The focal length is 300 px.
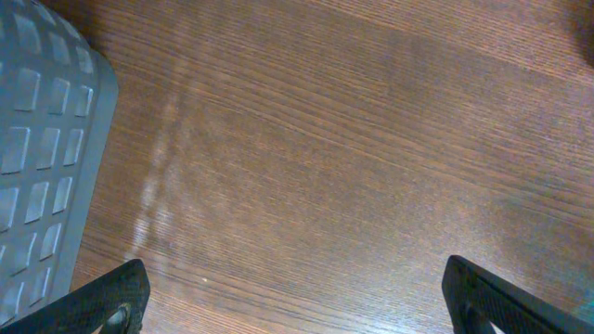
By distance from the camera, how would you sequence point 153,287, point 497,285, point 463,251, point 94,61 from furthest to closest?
point 153,287 → point 463,251 → point 94,61 → point 497,285

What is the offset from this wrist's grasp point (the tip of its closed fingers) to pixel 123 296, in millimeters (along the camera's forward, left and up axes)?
(-13, 47, -2)

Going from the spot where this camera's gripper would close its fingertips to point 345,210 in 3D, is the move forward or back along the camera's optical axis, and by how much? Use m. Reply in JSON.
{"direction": "forward", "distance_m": 0.160}

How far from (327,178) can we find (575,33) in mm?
223

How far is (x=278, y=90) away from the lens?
253mm

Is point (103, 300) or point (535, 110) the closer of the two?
point (103, 300)

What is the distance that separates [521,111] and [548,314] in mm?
233

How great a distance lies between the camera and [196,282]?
0.27 m

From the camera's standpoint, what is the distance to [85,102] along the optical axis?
216 mm

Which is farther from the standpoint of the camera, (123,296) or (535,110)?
(535,110)

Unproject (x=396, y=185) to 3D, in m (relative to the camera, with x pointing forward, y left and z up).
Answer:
(0.251, -0.083, -0.015)

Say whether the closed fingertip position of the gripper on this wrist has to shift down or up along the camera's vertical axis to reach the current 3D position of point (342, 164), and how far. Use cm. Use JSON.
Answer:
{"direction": "up", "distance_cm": 3.6}

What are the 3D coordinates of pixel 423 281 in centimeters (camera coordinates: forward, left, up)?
(25.5, -10.7, -9.7)

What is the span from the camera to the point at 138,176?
0.27m

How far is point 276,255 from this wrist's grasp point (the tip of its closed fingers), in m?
0.17

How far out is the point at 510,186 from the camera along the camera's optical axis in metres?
0.24

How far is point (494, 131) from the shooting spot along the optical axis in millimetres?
242

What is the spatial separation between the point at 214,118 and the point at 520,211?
0.27 m

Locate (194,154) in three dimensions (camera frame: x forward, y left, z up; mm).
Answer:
(262, 90, 11)

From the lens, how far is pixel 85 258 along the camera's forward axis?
0.28 m

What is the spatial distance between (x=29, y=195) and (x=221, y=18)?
0.619 feet

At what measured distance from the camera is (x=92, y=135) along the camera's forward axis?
240 mm

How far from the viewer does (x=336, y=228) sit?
10.13 inches

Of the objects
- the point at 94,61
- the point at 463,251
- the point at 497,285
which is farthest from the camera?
the point at 463,251

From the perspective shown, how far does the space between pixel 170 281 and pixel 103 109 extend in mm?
160

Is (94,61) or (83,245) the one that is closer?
(94,61)

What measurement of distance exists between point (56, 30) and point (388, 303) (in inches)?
12.45
